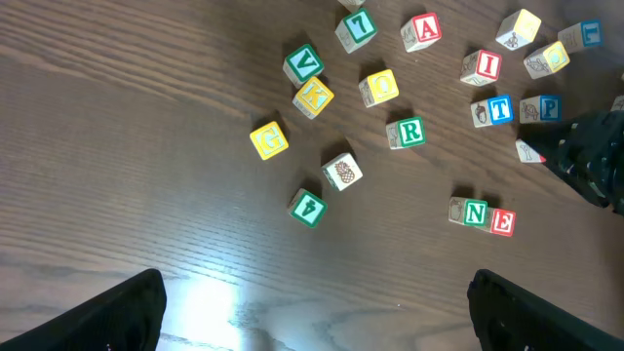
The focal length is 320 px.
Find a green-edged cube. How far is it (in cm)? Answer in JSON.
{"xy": [306, 208], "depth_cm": 32.7}
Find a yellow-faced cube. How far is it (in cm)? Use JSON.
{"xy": [267, 136], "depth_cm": 31.7}
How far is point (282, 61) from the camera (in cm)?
34.7
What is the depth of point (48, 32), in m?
0.304
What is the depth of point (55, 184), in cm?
30.9
